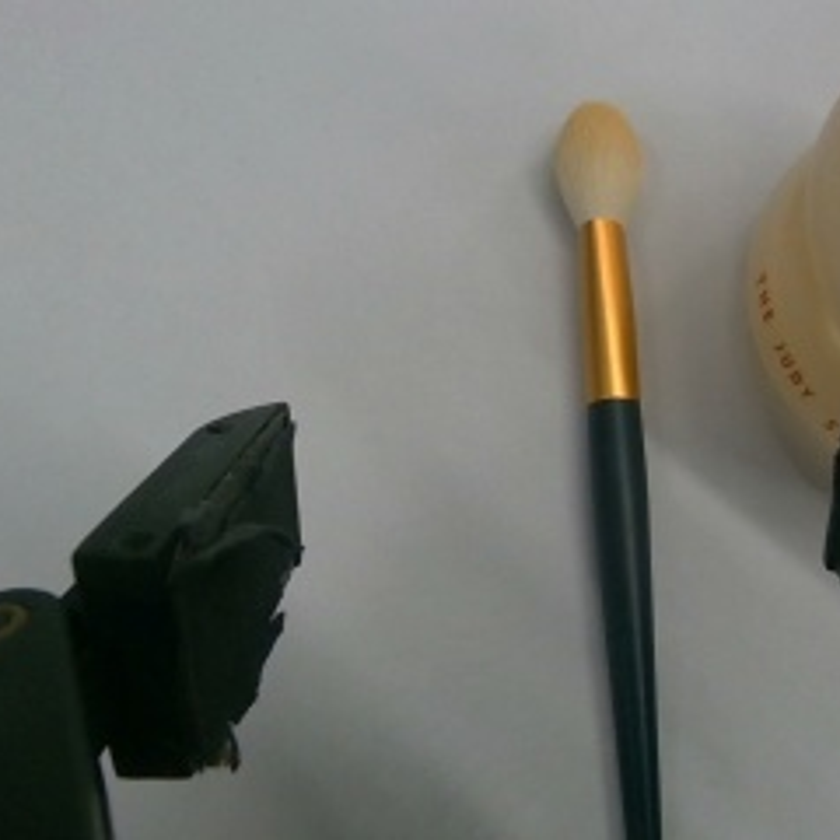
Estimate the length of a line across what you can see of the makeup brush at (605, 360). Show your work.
Physical size ≈ 15.8 cm
Endpoints: (598, 103), (616, 757)
Apparent size = √((616 - 598)² + (757 - 103)²) = 654 px
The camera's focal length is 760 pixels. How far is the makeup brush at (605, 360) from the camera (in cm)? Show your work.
Depth = focal length · physical size / apparent size = 760 · 15.8 / 654 = 18.4 cm
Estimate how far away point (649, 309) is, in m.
0.196
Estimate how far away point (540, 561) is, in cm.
17.6
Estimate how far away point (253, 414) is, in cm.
9.5
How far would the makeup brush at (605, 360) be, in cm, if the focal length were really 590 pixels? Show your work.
Depth = focal length · physical size / apparent size = 590 · 15.8 / 654 = 14.3 cm
